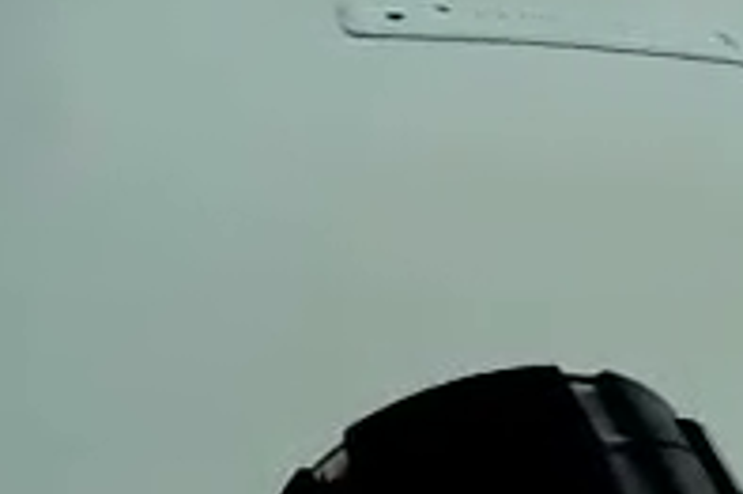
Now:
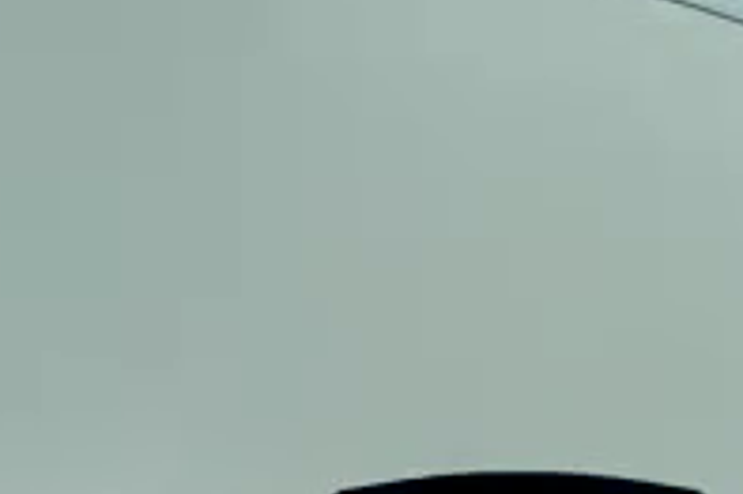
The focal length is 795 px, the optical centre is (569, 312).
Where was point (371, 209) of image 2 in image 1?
[243, 291]
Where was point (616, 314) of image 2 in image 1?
[465, 321]
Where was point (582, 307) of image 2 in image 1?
[437, 322]
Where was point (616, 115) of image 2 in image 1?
[416, 156]
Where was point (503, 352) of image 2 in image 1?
[387, 375]
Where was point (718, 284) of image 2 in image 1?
[540, 274]
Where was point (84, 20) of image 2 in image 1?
out of view
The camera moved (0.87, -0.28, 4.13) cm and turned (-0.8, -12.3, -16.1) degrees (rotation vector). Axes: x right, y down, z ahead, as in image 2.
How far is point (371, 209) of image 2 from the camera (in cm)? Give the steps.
Same point in image 1: (243, 291)
Lens distortion: too large to triangulate
Depth: about 20.5 cm
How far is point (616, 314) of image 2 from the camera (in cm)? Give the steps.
Same point in image 1: (465, 321)
Lens distortion: small
Corrected for the turn = (465, 321) rotated by (0.8, 12.3, 16.1) degrees = (637, 305)
Disparity in x = 637 - 616 = 21 px
Pixels from centre = 637 - 569 = 68 px
Depth = (focal length * move right - pixels from centre * move ahead) / disparity = (795 * 0.87 - 68 * 4.13) / 21 = (691.65 - 280.84) / 21 = 410.81 / 21 = 19.6 cm
